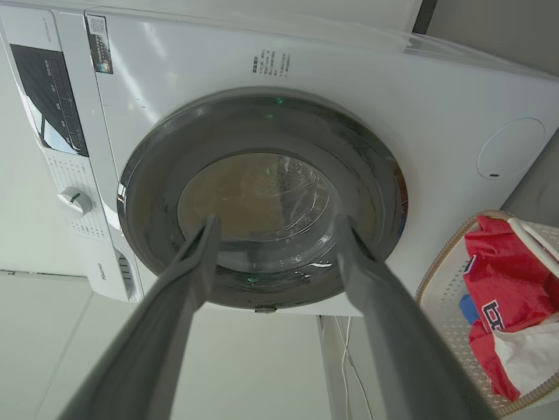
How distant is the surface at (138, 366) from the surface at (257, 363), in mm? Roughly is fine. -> Around 1403 mm.
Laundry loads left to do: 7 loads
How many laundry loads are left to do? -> There are 7 loads left to do.
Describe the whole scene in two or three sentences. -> The view is turned sideways and shows a white washing machine with a closed door, a dark display and a control knob. A light-coloured basket holding red, white and blue fabric sits at the lower right. Two blurry gray gripper fingers reach in from the bottom edge.
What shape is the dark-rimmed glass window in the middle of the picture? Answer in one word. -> Round
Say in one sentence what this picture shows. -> A gripper is in front of a white front-loading washing machine, with a basket of clothes nearby.
